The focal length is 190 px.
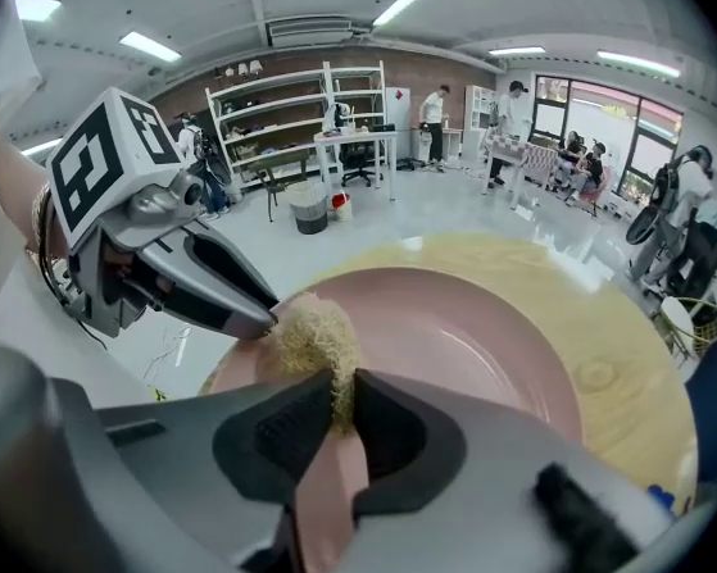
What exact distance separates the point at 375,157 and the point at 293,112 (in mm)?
2310

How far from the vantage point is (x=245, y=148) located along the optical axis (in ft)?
8.94

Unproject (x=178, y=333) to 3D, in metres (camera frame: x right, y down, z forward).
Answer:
(-1.451, 0.413, 1.191)

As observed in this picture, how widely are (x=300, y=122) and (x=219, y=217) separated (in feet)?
7.32

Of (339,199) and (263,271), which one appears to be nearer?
(263,271)

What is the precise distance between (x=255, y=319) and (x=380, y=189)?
9.732 ft

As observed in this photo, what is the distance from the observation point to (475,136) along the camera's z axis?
3993 millimetres

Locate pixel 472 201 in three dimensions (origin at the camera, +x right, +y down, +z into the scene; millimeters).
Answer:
(1551, -1113, 2277)

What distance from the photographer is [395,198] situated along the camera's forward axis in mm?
2410

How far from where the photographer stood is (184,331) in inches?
47.52

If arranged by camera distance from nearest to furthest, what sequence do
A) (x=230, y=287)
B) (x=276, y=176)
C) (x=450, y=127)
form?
(x=230, y=287)
(x=276, y=176)
(x=450, y=127)

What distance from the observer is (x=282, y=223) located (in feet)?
7.07

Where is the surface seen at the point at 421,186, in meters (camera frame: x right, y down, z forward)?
(0.982, -1.517, 2.689)

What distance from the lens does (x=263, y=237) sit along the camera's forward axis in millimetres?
1972

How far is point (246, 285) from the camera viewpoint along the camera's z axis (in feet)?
0.50

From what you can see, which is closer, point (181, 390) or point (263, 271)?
point (181, 390)

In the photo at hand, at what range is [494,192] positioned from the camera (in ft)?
8.20

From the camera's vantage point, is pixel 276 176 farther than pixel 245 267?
Yes

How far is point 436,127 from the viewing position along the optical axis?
10.217ft

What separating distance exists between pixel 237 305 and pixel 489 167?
10.309ft

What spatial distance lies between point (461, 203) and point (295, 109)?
3.58m

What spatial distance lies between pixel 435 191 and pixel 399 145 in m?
1.99

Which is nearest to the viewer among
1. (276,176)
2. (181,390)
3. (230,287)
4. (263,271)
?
(230,287)
